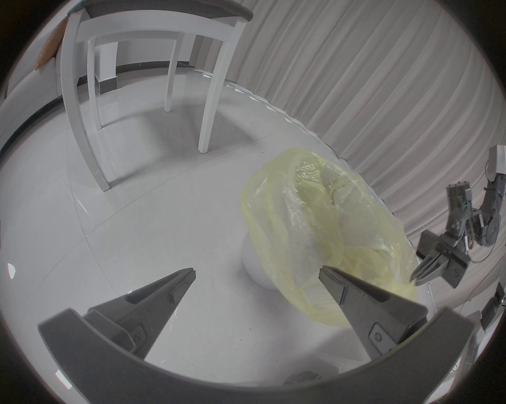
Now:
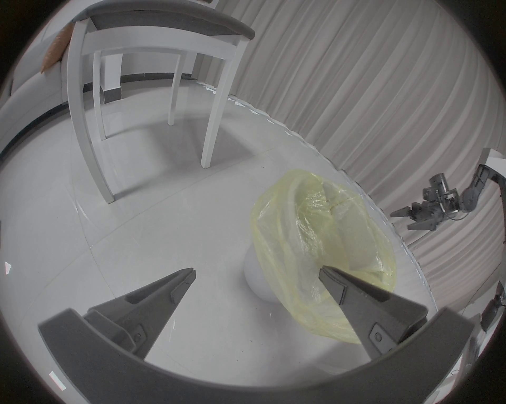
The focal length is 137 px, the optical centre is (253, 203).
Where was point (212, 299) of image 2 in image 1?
[210, 285]
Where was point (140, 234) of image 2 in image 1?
[136, 221]
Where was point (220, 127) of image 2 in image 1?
[218, 112]
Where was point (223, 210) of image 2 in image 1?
[221, 195]
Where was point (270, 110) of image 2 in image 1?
[269, 96]
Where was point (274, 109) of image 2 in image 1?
[273, 95]
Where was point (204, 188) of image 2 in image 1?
[201, 174]
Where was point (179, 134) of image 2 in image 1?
[176, 120]
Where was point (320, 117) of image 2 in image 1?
[322, 104]
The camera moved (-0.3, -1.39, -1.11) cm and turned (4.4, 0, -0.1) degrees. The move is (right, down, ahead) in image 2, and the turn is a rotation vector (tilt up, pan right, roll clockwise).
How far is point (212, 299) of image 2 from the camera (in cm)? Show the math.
Same point in image 1: (210, 285)
Lens distortion: too large to triangulate
Depth by eye ≈ 25.6 cm
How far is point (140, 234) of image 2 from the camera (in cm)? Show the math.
Same point in image 1: (136, 221)
Lens distortion: too large to triangulate
Depth by eye ≈ 26.7 cm
